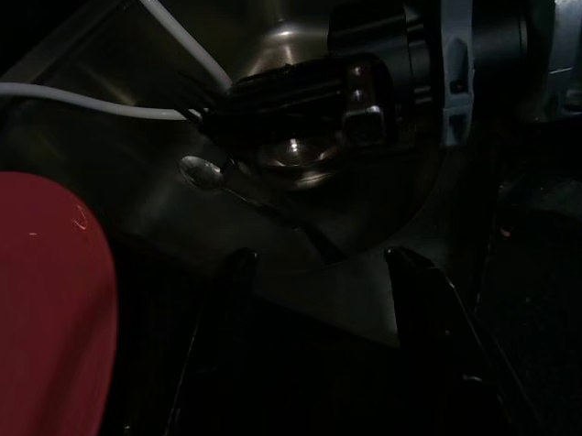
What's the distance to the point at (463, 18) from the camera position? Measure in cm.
10.6 cm
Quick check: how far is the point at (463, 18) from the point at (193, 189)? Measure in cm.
40.9 cm
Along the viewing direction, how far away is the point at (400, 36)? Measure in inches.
4.6 in
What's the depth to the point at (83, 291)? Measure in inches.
6.0 in
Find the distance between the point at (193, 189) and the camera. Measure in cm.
47.6 cm
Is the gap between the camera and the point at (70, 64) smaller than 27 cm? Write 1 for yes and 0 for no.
0
